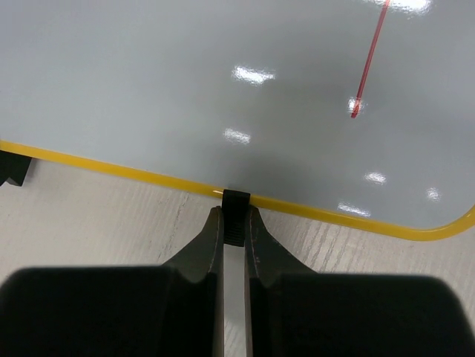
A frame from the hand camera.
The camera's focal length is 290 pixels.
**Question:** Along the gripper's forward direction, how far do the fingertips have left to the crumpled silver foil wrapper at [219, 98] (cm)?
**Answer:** I don't see any crumpled silver foil wrapper in this image.

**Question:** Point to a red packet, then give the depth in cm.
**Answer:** This photo doesn't show any red packet.

**Question:** Locate the board and estimate the distance from the camera (cm).
**Answer:** [223, 74], 17.0 centimeters

